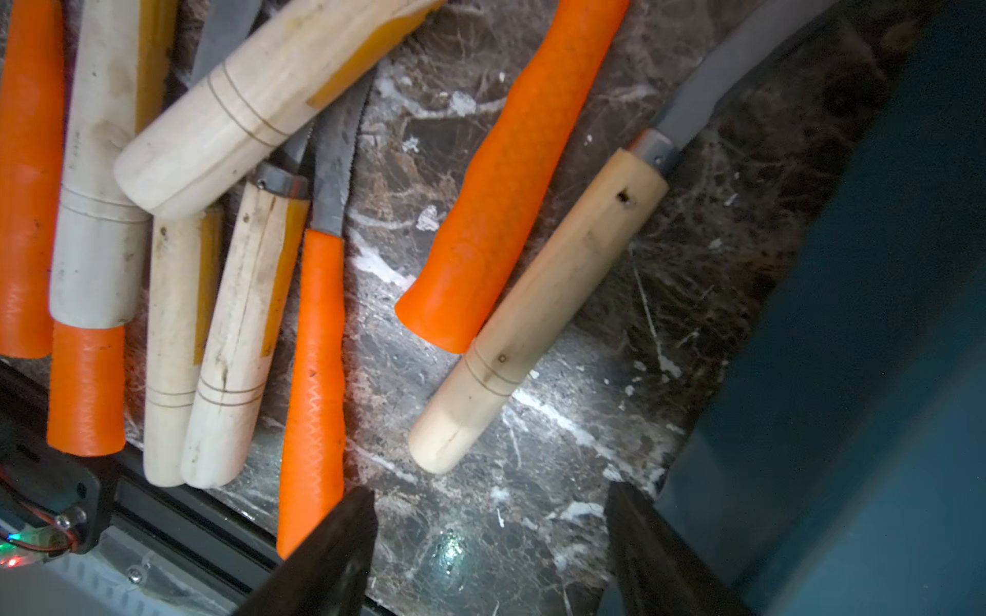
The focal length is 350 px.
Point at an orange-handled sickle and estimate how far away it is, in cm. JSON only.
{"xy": [447, 304], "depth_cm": 12.2}
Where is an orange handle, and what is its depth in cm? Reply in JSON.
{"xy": [316, 424], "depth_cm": 14.9}
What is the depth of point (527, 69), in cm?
10.7
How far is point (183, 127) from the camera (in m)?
0.104
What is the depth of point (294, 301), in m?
0.153
